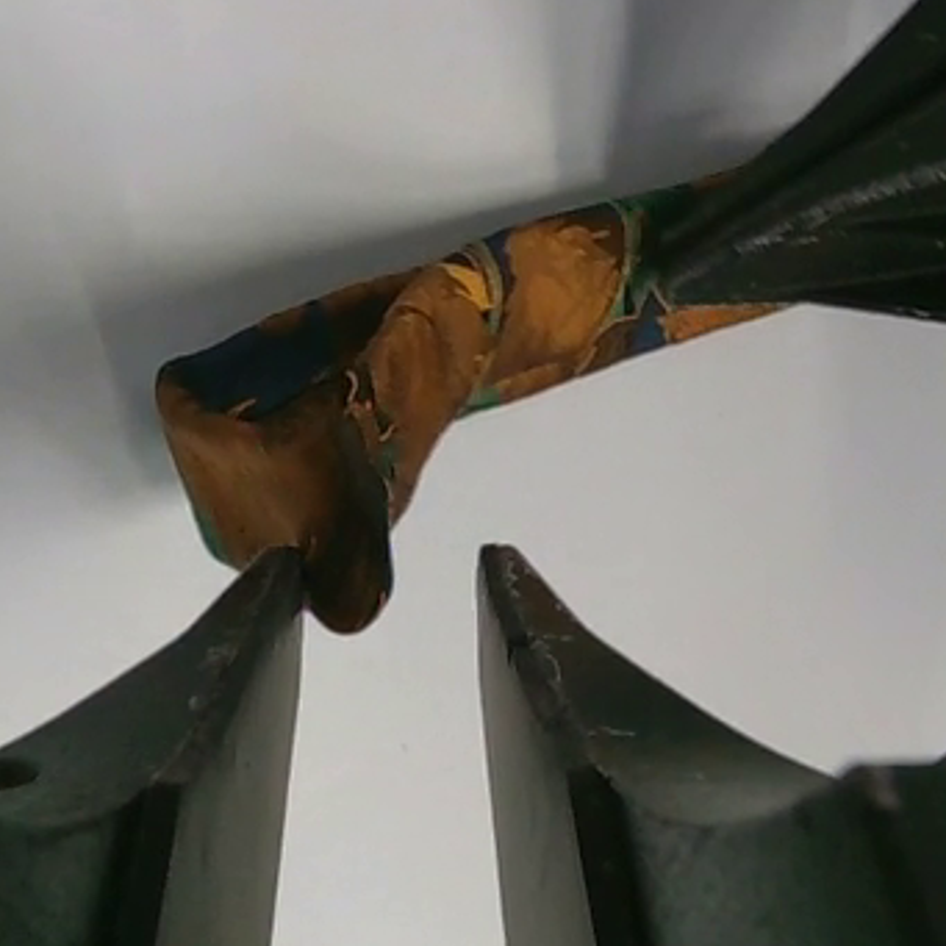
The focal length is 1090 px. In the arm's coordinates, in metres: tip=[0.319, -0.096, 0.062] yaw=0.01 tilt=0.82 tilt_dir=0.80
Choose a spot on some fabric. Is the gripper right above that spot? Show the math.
Fabric: pixel (306, 425)
Where the gripper would land: (383, 559)
Gap right in the image ≈ -0.005 m
Gap up in the image ≈ 0.017 m
Image right, in the arm's axes = (cos(yaw), sin(yaw)) = (cos(0.01), sin(0.01)) = (1.000, 0.010)
Image up, in the arm's axes = (-sin(yaw), cos(yaw)) = (-0.010, 1.000)
Move = gap right · image right + gap up · image up = -0.005 · (1.000, 0.010) + 0.017 · (-0.010, 1.000) = (-0.005, 0.017) m
Goal = tip + move = (0.319, -0.096) + (-0.005, 0.017) = (0.314, -0.079) m
Distance to move = √((-0.005)² + 0.017²) = 0.018 m
Lined up (within 0.02 m)? 0.018 < 0.02, so yes
